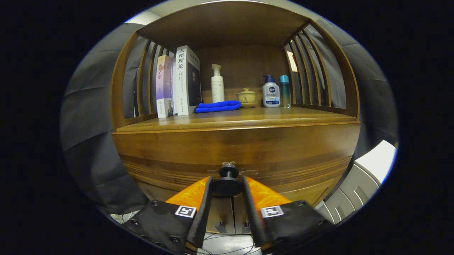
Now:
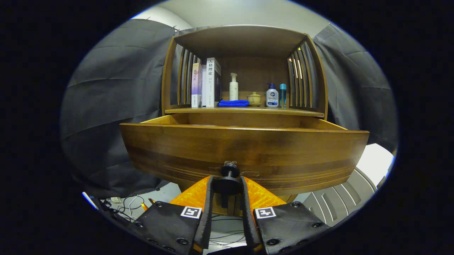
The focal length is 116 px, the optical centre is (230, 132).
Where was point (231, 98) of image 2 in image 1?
[214, 99]
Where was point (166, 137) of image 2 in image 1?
moved
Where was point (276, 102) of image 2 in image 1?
[277, 100]
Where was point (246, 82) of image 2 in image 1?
[233, 77]
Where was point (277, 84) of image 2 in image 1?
[276, 76]
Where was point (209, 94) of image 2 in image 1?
[181, 96]
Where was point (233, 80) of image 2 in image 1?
[216, 74]
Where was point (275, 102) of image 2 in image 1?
[276, 101]
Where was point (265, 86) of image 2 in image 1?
[260, 80]
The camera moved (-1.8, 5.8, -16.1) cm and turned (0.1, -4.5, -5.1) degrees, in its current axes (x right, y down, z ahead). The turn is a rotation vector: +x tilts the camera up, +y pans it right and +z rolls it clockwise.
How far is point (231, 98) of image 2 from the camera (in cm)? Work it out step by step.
In image 1: (214, 99)
Lens distortion: too large to triangulate
Estimated depth ≈ 53.9 cm
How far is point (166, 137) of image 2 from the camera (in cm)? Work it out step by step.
In image 1: it moved, so can't triangulate
Estimated depth ≈ 15.2 cm
